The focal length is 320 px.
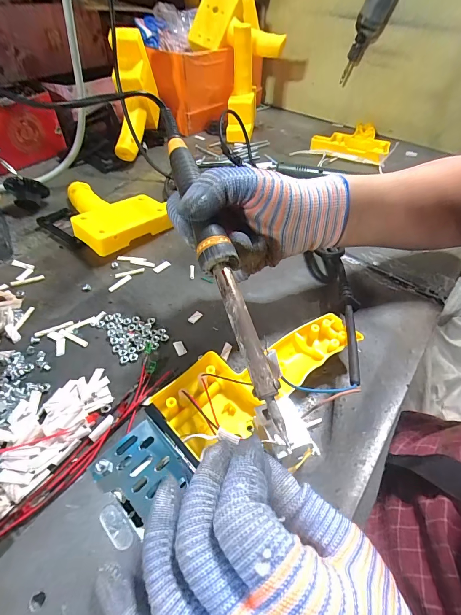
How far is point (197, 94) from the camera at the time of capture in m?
0.572

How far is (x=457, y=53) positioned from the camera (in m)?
0.528

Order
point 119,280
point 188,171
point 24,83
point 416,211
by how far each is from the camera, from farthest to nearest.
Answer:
point 24,83, point 119,280, point 416,211, point 188,171

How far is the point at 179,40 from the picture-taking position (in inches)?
22.83

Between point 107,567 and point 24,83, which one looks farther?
point 24,83

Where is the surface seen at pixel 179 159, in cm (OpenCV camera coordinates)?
(-3.7, -10.7, 23.4)

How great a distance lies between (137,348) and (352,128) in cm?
64.8

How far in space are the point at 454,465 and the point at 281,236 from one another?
0.227 m

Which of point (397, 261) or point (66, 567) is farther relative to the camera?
point (397, 261)

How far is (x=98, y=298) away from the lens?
0.315 metres

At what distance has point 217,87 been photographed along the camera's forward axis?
23.66 inches

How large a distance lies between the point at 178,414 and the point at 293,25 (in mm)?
796

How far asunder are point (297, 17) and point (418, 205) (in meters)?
0.606

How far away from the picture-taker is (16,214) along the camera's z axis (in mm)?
414

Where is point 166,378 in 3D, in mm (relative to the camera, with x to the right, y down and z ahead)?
(-51, 57, 257)

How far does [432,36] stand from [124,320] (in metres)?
0.675

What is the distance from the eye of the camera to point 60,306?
0.309m

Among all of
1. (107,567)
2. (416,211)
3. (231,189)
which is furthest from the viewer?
(416,211)

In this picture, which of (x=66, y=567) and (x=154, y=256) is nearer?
(x=66, y=567)

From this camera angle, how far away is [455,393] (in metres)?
1.072

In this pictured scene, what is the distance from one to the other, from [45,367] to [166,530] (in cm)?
17.6

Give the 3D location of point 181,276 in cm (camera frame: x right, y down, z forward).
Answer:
(-5.1, -3.3, 34.0)

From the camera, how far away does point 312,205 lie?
243 mm
